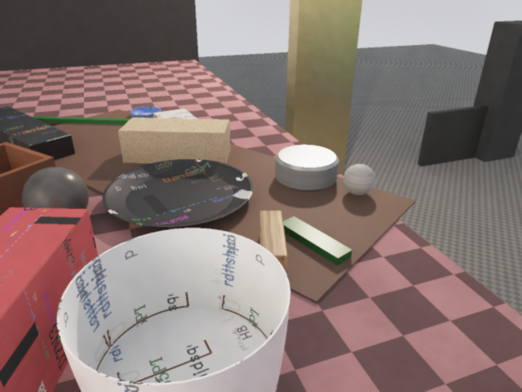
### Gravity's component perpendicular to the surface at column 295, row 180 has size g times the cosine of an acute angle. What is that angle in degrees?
90

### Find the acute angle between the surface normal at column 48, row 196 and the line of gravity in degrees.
62

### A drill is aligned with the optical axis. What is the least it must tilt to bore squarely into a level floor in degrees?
62

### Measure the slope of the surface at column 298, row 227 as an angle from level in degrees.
0

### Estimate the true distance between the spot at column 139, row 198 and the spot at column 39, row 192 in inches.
4.6

